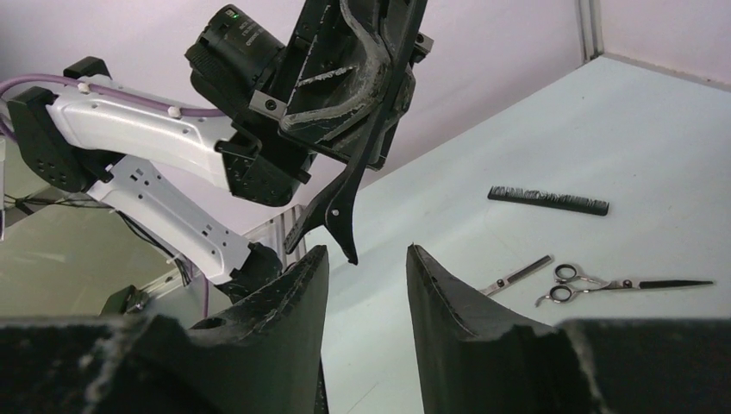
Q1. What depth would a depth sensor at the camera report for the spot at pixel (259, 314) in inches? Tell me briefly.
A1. Somewhere near 3.0 inches.

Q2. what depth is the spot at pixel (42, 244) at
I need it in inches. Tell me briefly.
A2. Roughly 82.9 inches from the viewpoint.

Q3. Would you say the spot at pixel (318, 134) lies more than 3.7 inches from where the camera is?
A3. yes

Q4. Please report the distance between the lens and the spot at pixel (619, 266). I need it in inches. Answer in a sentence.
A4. The camera is 16.9 inches from the spot at pixel (619, 266).

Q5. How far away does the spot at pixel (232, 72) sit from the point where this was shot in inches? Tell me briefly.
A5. Depth: 10.0 inches.

